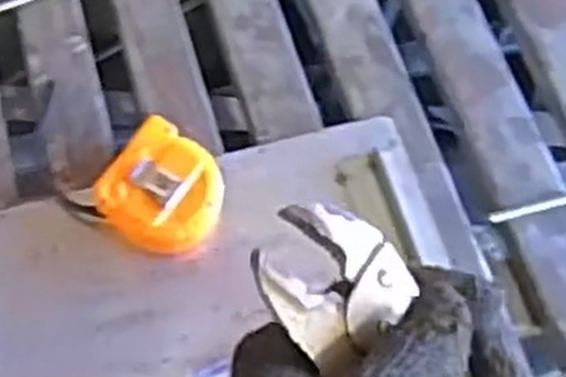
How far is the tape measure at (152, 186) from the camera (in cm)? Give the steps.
Edge pixels: (112, 160), (212, 236)
True size ~ 8.8 cm
Size in pixels = sqrt((212 - 112)**2 + (236 - 160)**2) = 126 px
Focal length ~ 970 px
Distance = focal length * true size / size in pixels = 970 * 8.8 / 126 = 67.7 cm
